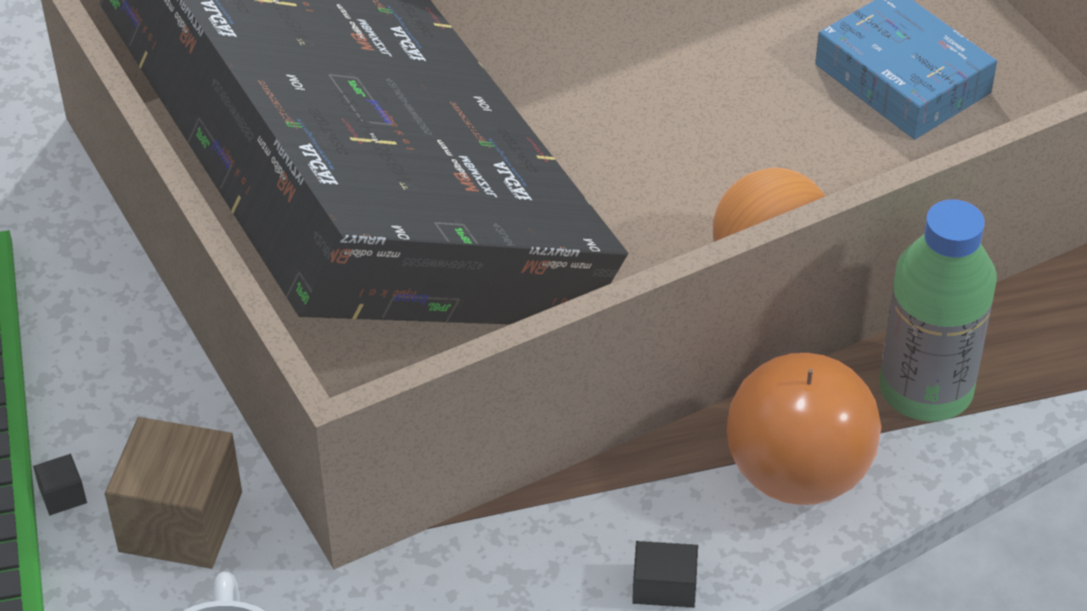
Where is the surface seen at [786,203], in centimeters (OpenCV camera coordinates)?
(13.8, -5.8, 134.0)

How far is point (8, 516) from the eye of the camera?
4.143 feet

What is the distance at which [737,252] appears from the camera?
4.095ft

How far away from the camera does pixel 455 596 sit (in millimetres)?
1246

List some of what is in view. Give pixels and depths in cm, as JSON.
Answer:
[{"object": "box", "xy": [905, 64], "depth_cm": 147.7}]

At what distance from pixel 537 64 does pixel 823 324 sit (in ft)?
0.984

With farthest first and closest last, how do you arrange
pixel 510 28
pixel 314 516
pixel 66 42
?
pixel 510 28
pixel 66 42
pixel 314 516

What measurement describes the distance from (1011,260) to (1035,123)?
10.5 cm

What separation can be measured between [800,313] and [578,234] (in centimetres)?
13.2

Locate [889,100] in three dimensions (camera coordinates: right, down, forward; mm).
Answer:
(216, -128, 1473)

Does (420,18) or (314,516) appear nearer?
(314,516)

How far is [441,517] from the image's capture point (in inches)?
50.19

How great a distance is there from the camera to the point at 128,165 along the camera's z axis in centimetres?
136.3

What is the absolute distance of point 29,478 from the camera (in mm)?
1286

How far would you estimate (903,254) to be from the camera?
1277mm

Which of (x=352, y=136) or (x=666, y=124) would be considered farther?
(x=666, y=124)

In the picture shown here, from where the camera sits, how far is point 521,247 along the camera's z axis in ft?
4.237

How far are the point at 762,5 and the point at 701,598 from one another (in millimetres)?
478
